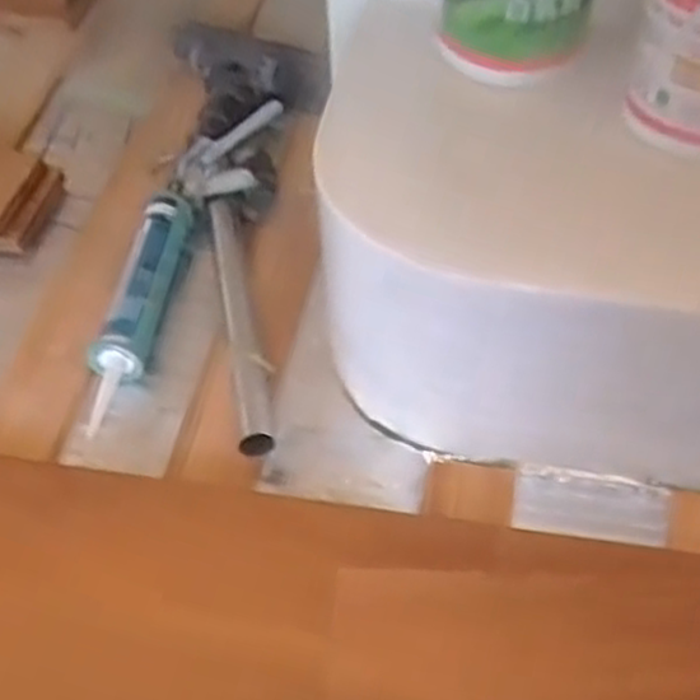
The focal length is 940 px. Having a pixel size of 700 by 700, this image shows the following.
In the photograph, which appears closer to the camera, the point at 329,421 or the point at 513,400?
the point at 513,400

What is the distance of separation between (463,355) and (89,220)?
0.589 meters

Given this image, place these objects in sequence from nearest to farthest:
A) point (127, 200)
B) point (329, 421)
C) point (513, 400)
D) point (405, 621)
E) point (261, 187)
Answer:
point (405, 621)
point (513, 400)
point (329, 421)
point (261, 187)
point (127, 200)

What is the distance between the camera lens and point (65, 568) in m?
0.826

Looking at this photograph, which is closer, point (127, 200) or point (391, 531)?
point (391, 531)

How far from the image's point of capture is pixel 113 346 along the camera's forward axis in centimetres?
99.3

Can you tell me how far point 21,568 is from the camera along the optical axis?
82.6 centimetres

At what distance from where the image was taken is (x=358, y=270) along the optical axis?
2.652 ft

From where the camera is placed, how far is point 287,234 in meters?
1.159

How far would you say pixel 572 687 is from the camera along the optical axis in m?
0.703

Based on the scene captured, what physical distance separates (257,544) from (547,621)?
26.0 cm

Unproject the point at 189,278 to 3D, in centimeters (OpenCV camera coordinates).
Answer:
(-17.7, -7.6, 110.6)

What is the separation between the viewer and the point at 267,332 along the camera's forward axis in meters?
1.008

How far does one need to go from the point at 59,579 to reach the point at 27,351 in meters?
0.356

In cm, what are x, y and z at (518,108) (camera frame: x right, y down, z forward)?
(16.6, -23.1, 94.1)

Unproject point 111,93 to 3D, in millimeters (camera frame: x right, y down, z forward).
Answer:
(-328, -351, 1429)

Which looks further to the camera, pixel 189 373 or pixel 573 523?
pixel 189 373

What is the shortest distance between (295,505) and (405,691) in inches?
8.79

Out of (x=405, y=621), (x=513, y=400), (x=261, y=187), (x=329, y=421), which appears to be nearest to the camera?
(x=405, y=621)

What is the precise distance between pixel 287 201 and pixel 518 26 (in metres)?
0.373

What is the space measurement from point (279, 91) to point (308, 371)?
0.484 metres

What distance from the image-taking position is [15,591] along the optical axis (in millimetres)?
811

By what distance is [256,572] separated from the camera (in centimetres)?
79.9
